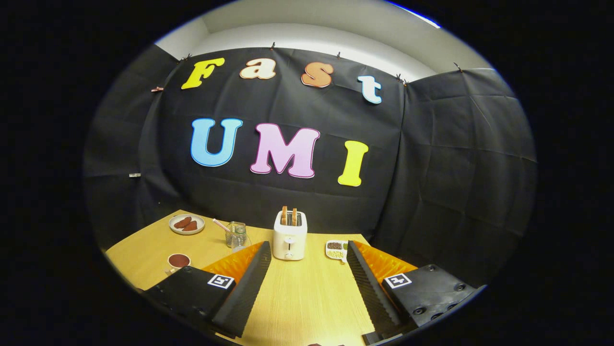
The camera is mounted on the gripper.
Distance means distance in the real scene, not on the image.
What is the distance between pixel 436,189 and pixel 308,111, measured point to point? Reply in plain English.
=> Taking depth into account, pixel 436,189 and pixel 308,111 are 86.5 cm apart.
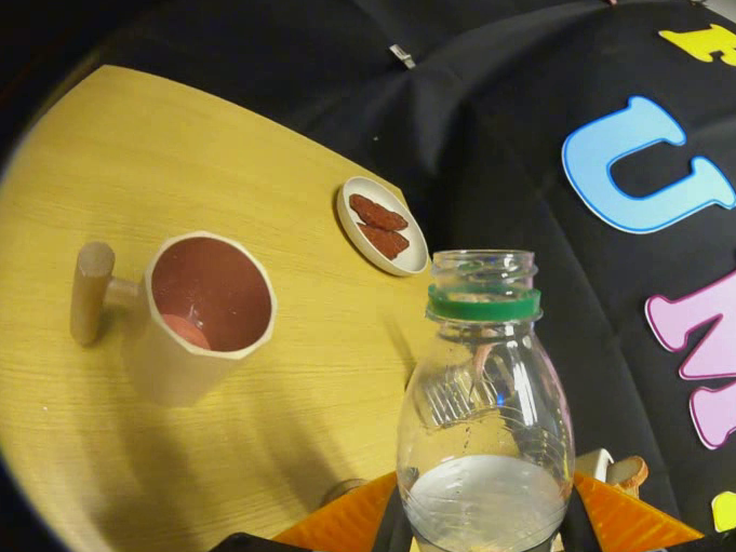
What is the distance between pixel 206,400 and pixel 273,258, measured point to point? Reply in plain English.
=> Taking depth into account, pixel 206,400 and pixel 273,258 are 21.7 cm apart.
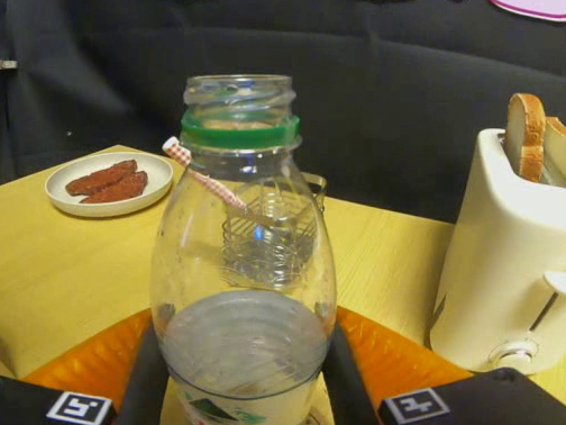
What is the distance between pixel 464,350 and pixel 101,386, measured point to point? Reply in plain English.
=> Taking depth into account, pixel 464,350 and pixel 101,386 are 23.6 cm apart.
